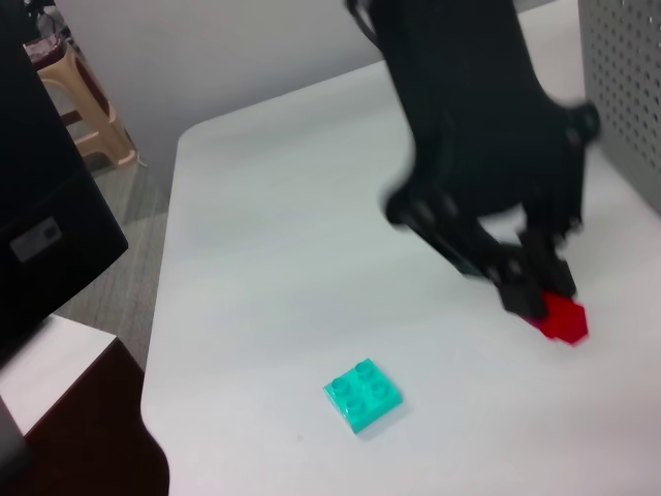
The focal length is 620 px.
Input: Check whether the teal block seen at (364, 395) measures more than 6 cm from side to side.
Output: no
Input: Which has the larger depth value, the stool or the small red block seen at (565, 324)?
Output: stool
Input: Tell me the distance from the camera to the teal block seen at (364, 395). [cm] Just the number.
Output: 33.1
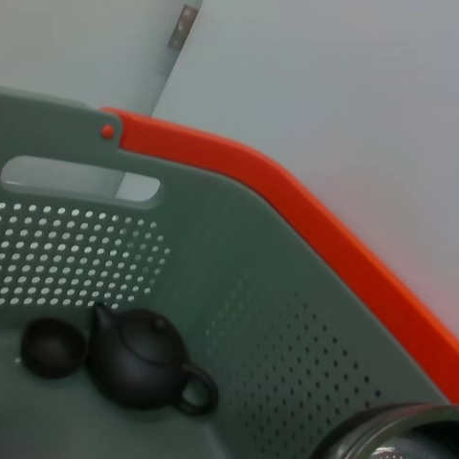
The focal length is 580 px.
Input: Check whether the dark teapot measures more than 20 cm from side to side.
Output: no
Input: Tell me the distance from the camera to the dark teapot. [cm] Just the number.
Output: 39.9
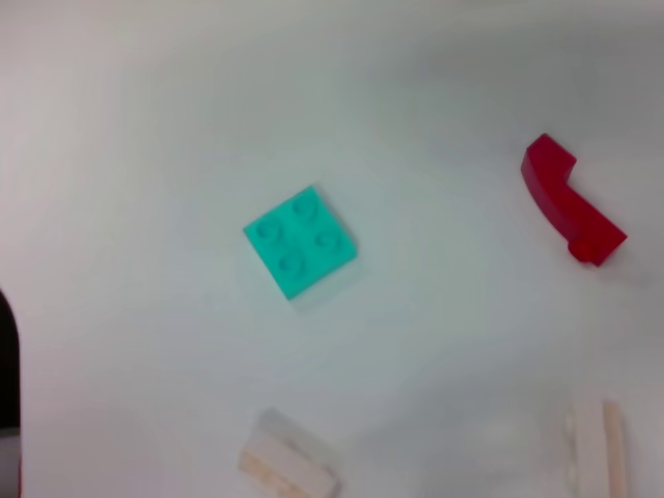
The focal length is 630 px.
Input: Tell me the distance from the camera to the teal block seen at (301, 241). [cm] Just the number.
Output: 23.0
